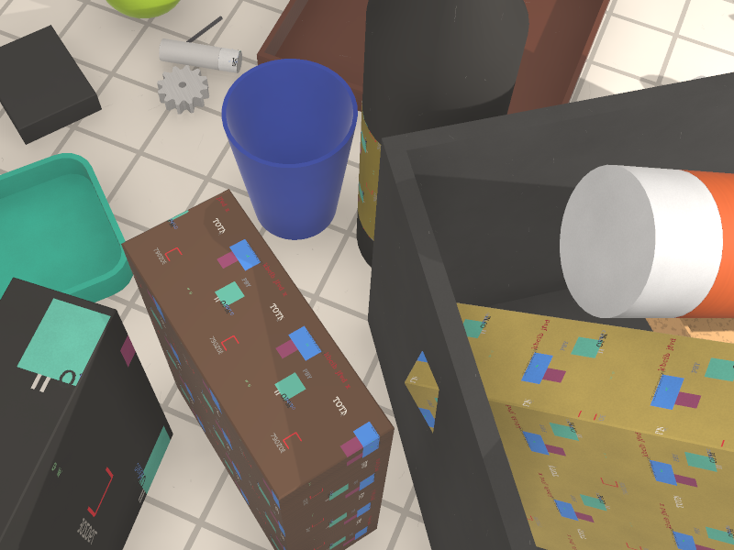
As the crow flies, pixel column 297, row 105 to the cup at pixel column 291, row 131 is three centimetres.
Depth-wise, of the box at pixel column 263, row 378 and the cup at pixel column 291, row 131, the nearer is the box.
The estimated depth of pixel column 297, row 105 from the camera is sixty-eight centimetres.
